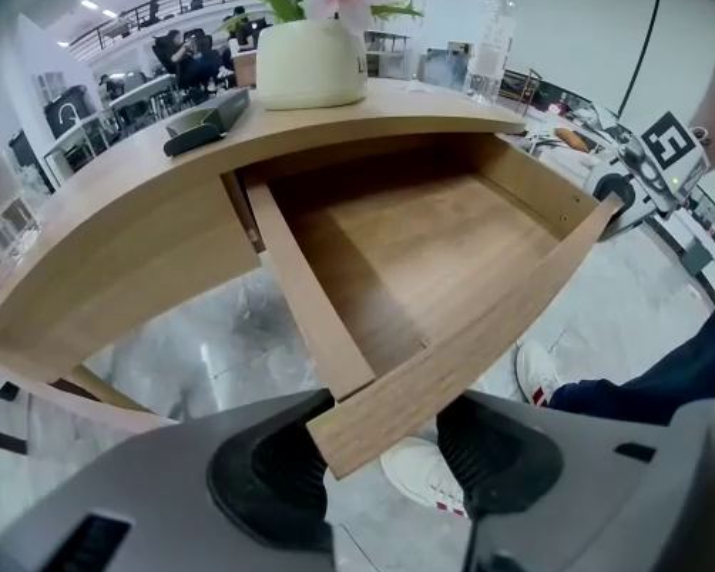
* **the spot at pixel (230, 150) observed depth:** 4.7 in
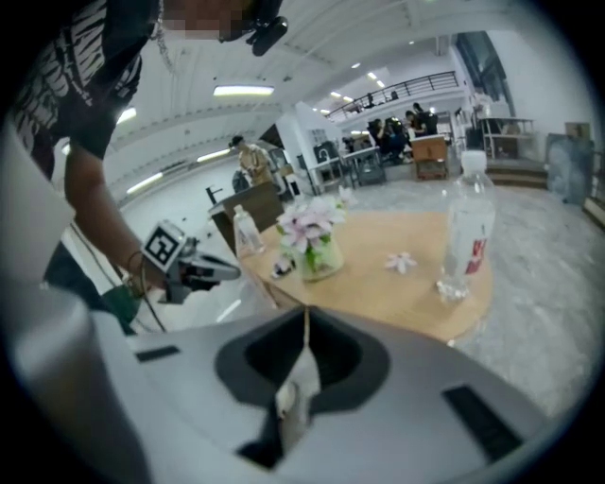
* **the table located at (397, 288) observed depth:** 9.8 in
